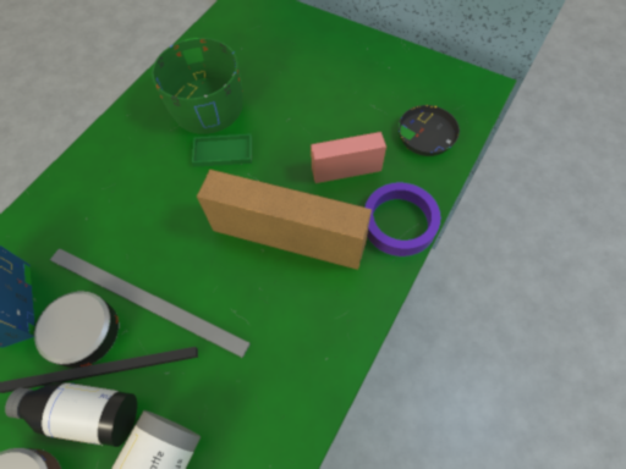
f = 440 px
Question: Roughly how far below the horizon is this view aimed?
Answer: 63°

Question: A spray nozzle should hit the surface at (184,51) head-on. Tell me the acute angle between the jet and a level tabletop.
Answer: 1°

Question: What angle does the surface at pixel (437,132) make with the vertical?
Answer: 90°

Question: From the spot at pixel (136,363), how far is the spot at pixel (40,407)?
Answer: 0.099 m

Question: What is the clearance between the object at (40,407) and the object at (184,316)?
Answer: 0.090 m

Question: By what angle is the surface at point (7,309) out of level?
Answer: 90°

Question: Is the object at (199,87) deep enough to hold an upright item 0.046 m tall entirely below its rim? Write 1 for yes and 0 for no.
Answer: 1

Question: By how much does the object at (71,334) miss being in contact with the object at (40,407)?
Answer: 0.019 m

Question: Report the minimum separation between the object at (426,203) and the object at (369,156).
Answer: 0.038 m

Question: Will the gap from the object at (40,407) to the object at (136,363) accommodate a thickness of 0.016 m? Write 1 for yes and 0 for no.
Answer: 0

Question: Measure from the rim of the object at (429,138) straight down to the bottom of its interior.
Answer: 0.012 m

